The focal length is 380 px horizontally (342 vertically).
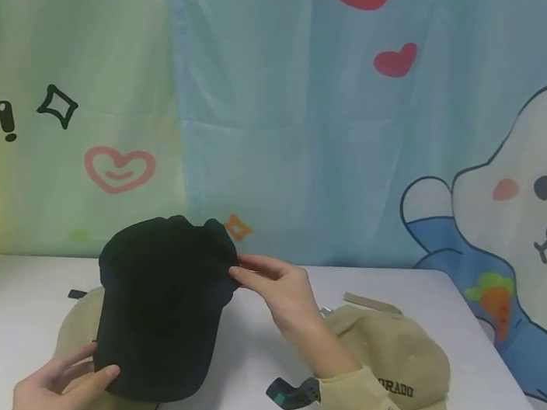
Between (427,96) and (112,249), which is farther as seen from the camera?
(427,96)

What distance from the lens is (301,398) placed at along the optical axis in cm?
41.9

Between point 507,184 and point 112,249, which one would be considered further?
point 507,184

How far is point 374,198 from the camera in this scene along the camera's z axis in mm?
710

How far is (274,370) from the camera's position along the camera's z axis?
23.01 inches

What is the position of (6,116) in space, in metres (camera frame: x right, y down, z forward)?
(-0.410, -0.154, 0.548)

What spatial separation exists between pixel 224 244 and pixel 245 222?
20.4 cm

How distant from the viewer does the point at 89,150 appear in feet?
2.06

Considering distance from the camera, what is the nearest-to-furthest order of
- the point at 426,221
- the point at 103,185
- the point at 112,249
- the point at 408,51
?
1. the point at 112,249
2. the point at 408,51
3. the point at 103,185
4. the point at 426,221

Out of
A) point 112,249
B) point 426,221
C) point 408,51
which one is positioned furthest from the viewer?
point 426,221

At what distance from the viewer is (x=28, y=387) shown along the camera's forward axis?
0.35m

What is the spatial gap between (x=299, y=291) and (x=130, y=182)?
388 millimetres

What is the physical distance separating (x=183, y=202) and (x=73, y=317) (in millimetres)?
287

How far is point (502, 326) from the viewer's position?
73.3cm

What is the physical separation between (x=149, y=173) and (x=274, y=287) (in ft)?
1.15

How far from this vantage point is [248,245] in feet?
2.45

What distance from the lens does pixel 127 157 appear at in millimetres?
637

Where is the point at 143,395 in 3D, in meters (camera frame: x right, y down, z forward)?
(-0.153, 0.253, 0.427)

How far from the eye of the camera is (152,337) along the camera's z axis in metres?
0.44

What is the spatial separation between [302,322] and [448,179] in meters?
0.41

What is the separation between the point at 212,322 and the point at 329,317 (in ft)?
0.81

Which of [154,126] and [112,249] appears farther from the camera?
[154,126]

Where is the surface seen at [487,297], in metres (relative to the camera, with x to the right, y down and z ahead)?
(0.392, 0.192, 0.766)
